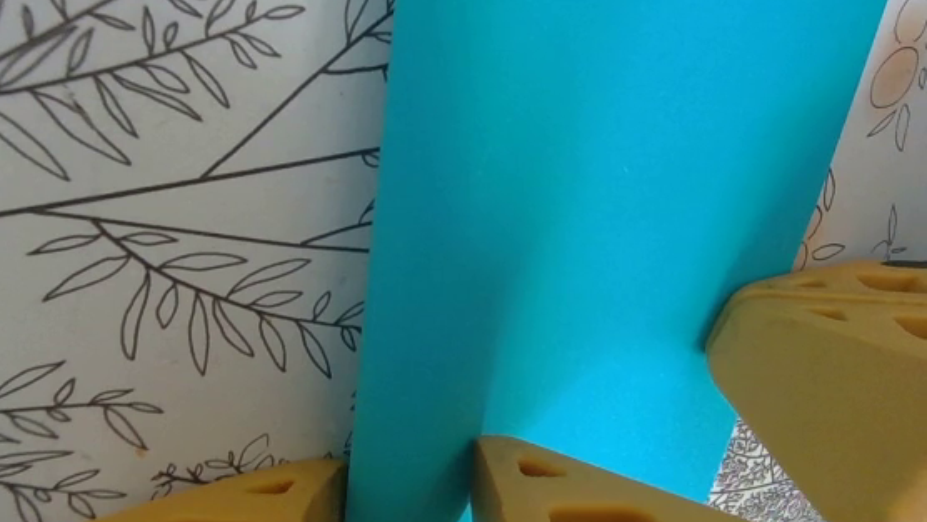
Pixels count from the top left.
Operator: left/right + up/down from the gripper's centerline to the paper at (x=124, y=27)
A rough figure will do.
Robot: Left: 3 centimetres / up: 6 centimetres.
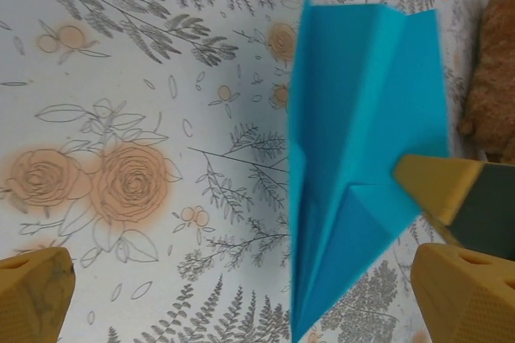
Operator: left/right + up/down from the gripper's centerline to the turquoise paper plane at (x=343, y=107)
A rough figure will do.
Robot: Right: 5 centimetres / up: 1 centimetre.
